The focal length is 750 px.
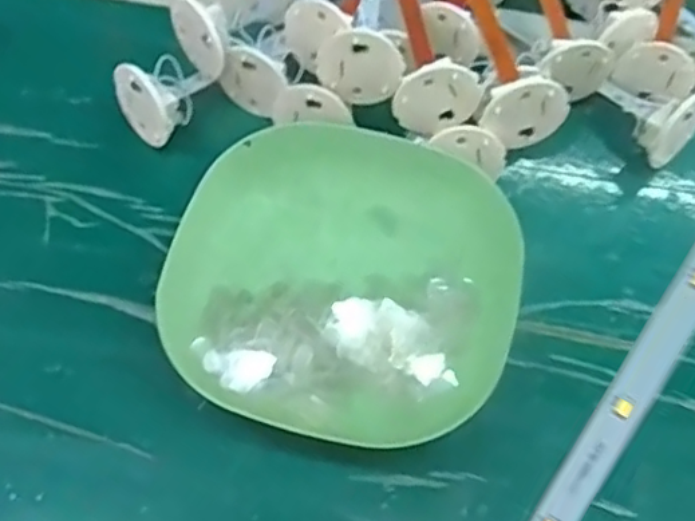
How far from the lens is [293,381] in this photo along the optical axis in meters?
0.310

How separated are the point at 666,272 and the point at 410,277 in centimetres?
12.1

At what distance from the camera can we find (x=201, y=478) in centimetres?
29.5

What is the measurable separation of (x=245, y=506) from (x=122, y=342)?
91 millimetres

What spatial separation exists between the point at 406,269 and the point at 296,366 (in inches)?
2.73

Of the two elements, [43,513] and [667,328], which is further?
[43,513]

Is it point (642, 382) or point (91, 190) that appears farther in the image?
point (91, 190)

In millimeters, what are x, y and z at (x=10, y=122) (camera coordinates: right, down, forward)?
(-166, -67, 378)

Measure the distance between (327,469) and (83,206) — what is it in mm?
171

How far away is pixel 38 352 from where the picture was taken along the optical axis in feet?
1.053

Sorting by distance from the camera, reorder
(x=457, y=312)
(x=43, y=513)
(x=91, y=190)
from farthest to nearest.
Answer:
(x=91, y=190)
(x=457, y=312)
(x=43, y=513)

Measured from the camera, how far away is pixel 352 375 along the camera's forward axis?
0.314m

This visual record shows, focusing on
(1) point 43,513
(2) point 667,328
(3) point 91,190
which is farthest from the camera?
(3) point 91,190

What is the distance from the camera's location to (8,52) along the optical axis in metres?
0.399

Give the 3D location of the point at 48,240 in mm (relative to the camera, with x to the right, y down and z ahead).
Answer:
(-137, -9, 347)

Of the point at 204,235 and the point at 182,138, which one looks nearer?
the point at 204,235

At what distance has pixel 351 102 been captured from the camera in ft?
1.192

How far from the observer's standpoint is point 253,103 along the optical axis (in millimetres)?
384

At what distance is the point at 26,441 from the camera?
29.9cm

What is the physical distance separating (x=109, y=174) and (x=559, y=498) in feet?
0.900

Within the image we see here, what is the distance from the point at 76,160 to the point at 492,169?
0.656 ft

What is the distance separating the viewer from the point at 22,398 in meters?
0.308

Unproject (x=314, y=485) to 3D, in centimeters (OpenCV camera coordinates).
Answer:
(-1.3, 9.0, 29.5)
